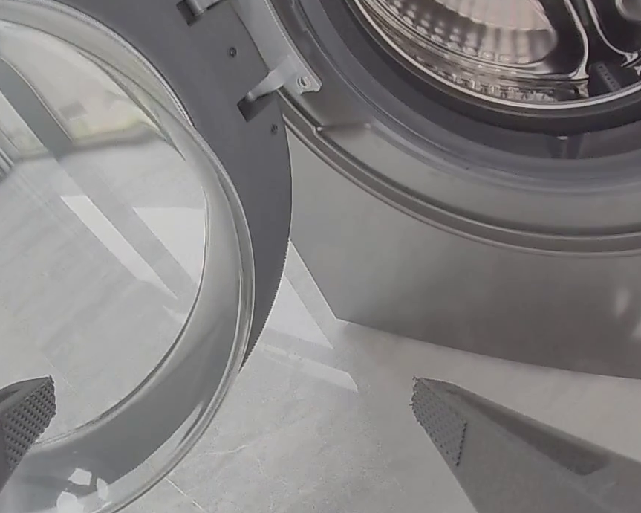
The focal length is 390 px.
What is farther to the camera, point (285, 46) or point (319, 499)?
point (319, 499)

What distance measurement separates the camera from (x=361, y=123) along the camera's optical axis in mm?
294

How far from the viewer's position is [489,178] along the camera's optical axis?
28.4 cm

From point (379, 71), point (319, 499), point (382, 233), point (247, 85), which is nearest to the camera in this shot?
point (247, 85)

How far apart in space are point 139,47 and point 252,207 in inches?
5.22

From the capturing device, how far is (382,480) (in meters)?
0.457

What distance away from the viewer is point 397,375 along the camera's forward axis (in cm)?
54.1

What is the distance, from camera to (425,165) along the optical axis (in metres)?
0.303

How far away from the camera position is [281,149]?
277 mm

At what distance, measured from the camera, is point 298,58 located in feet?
0.852

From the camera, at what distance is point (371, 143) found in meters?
0.308

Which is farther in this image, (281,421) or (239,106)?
(281,421)

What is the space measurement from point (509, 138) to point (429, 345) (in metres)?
0.343

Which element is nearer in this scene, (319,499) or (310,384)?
(319,499)

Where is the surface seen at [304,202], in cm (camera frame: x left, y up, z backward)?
(1.6, 5.5, -40.0)

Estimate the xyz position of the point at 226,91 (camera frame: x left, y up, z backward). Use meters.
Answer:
(0.058, 0.106, -0.228)

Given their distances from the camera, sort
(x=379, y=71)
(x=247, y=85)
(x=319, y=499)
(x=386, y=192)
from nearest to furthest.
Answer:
(x=247, y=85) < (x=379, y=71) < (x=386, y=192) < (x=319, y=499)

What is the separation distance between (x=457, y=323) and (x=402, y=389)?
0.128 meters

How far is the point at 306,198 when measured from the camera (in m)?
0.391

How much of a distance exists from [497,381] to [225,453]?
0.382 metres

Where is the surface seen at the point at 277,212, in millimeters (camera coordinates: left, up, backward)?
(32, 33, -292)

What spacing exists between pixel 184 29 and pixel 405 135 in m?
0.177

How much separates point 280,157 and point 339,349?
38.8 cm
